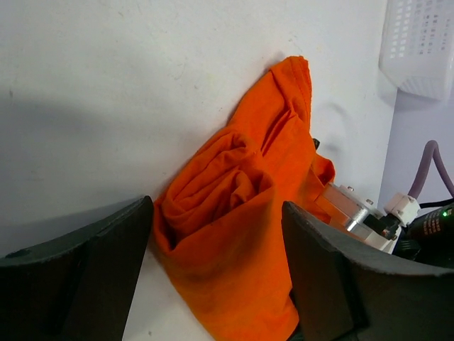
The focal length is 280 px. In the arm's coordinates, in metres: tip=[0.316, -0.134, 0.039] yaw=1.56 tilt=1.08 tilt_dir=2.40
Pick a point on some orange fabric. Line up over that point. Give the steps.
Orange fabric: at (218, 243)
Where the gripper would land: (203, 202)
Gap right in the image ~ -0.002 m
Gap up in the image ~ -0.019 m
Image right, in the arm's axes = (cos(yaw), sin(yaw)) = (cos(1.56), sin(1.56)) = (0.011, 1.000)
Image up, in the arm's axes = (-sin(yaw), cos(yaw)) = (-1.000, 0.011)
Move = gap right * image right + gap up * image up = -0.002 * (0.011, 1.000) + (-0.019) * (-1.000, 0.011) = (0.019, -0.002) m
Goal = tip + move = (0.316, -0.134) + (0.019, -0.002) = (0.335, -0.136) m
Distance to move = sqrt(0.019**2 + (-0.002)**2) = 0.019 m
Lined up to begin with (within 0.02 m)? 0.019 < 0.02, so yes
